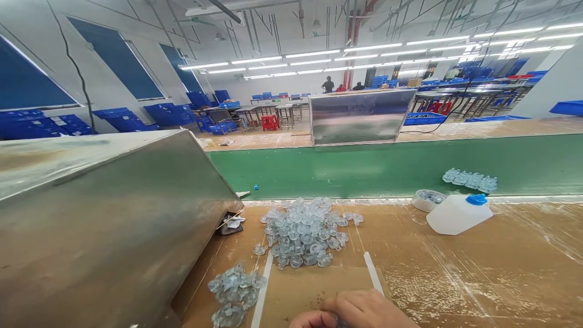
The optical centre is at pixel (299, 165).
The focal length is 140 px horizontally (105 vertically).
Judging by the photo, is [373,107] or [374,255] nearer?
[374,255]

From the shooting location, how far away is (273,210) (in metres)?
0.487

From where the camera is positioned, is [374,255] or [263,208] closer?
[374,255]

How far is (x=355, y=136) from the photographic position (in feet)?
3.239

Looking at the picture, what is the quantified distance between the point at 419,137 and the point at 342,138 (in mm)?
630

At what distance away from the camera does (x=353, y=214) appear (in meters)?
0.444

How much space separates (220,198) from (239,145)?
0.847 meters

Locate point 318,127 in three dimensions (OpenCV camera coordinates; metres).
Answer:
(0.128, -0.334, 0.952)

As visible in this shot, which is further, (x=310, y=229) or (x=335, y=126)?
(x=335, y=126)

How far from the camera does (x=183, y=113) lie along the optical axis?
6369 millimetres

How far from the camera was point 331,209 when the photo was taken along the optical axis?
0.491m

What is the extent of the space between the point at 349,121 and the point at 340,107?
0.135m

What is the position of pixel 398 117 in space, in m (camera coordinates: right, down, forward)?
(0.617, -0.389, 0.889)

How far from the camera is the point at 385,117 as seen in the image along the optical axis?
0.885 m

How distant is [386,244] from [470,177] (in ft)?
1.753

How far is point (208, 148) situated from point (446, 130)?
1895 millimetres

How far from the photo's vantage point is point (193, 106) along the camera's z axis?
6.961 m

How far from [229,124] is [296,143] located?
3.769m

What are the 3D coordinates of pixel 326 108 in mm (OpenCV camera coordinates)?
(157, -440, 841)

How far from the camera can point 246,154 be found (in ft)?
3.483

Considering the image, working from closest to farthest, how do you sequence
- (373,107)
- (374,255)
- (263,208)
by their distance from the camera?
(374,255)
(263,208)
(373,107)

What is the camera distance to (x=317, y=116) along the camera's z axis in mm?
881

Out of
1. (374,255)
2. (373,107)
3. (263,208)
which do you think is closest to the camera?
(374,255)
